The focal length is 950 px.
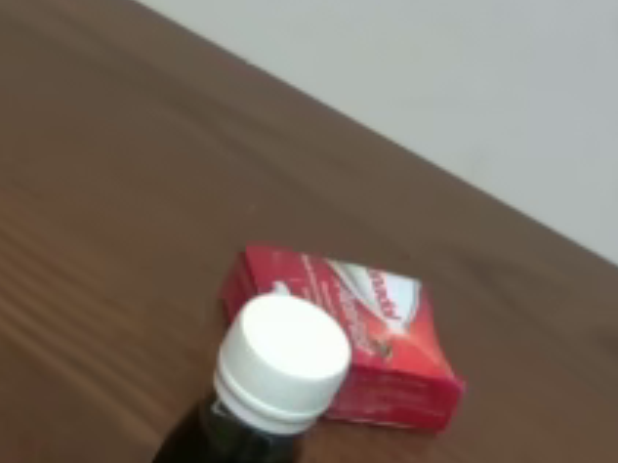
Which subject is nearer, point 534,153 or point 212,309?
point 212,309

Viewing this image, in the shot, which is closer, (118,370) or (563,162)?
(118,370)

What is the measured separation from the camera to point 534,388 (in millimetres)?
470

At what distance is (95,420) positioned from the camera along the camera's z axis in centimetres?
33.4

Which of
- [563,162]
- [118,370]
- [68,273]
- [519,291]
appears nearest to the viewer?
[118,370]

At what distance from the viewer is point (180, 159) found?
512mm

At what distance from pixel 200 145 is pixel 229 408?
327mm

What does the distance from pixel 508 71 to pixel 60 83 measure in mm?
277

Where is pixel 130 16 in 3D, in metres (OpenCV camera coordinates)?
(-0.123, -0.148, 0.645)

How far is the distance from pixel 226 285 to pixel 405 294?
0.255 ft

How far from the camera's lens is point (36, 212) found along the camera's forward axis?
42.1cm

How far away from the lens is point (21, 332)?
35.4 centimetres

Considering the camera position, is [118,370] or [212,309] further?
[212,309]

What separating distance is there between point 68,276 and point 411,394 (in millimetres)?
148

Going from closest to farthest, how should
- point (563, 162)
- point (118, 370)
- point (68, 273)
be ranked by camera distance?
point (118, 370), point (68, 273), point (563, 162)

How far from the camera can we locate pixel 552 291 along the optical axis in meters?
0.559

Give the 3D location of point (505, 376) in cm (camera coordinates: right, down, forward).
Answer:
(9.4, 7.0, 46.7)

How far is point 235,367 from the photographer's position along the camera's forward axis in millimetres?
221

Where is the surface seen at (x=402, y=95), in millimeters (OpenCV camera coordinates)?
(61, -90, 636)

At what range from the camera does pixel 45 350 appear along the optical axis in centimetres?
35.2

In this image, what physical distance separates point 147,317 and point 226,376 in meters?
0.177

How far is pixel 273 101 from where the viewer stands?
24.62 inches

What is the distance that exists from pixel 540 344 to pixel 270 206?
159mm
